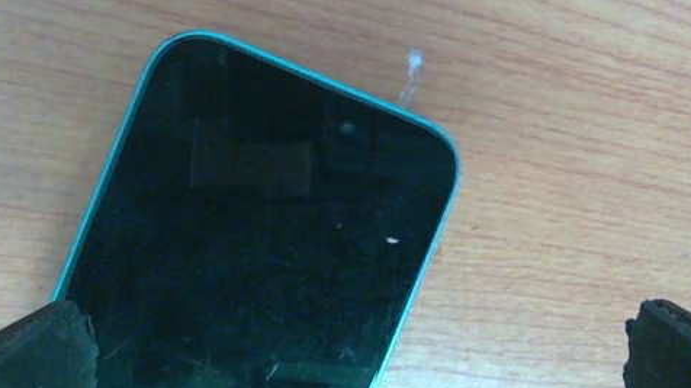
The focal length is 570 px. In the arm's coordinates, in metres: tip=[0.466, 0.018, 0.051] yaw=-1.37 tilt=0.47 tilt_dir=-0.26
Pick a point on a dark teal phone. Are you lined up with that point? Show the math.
Dark teal phone: pixel (250, 256)
Spot straight below the gripper: (329, 286)
Error right in the picture ~ -0.017 m
Error up in the picture ~ 0.008 m
Picture right, in the arm's axes = (cos(yaw), sin(yaw)) = (cos(-1.37), sin(-1.37)) = (0.199, -0.980)
Picture up, in the arm's axes = (-sin(yaw), cos(yaw)) = (0.980, 0.199)
Move = error right * picture right + error up * picture up = -0.017 * (0.199, -0.980) + 0.008 * (0.980, 0.199) = (0.004, 0.018) m
Goal = tip + move = (0.466, 0.018) + (0.004, 0.018) = (0.470, 0.036) m
Distance to move = sqrt(0.004**2 + 0.018**2) = 0.018 m
Lined up (within 0.02 m)? 0.018 < 0.02, so yes
